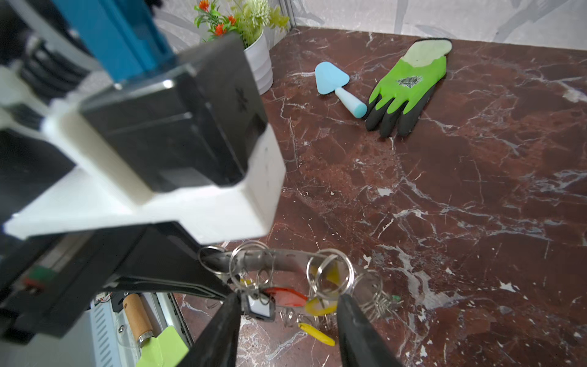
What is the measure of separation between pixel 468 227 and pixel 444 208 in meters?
0.032

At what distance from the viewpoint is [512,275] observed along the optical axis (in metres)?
0.222

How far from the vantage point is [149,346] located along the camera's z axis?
0.292 metres

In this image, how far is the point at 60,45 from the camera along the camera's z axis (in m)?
0.047

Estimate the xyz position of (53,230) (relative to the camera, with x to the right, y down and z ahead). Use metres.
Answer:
(-0.077, 0.014, 0.068)

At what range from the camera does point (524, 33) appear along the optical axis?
1.237ft

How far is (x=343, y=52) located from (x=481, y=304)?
542mm

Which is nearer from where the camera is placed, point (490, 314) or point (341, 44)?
point (490, 314)

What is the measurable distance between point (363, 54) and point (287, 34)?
318mm

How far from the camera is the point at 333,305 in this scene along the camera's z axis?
0.111 meters

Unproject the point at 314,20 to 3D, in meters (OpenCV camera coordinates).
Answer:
(0.093, -0.505, 0.677)

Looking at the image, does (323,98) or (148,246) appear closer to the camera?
(148,246)

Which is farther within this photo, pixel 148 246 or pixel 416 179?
pixel 416 179

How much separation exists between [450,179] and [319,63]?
1.357 feet

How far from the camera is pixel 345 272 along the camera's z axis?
106 millimetres

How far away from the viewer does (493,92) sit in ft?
1.112

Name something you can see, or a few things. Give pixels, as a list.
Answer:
- keyring (279,257)

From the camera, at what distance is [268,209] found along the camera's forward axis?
0.061 metres
